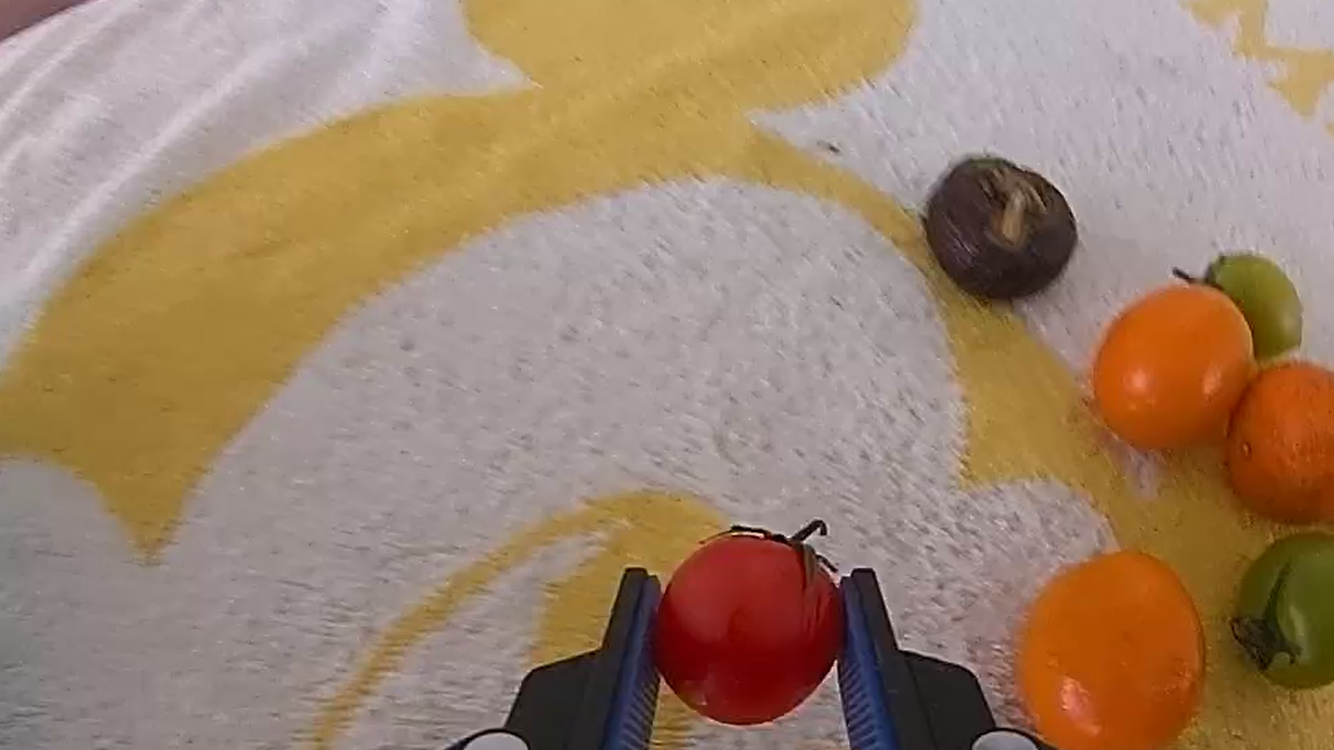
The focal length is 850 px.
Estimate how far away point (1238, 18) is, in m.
0.295
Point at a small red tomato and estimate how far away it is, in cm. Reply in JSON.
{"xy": [747, 635], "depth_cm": 10.9}
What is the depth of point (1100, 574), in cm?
14.4
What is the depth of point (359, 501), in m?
0.166
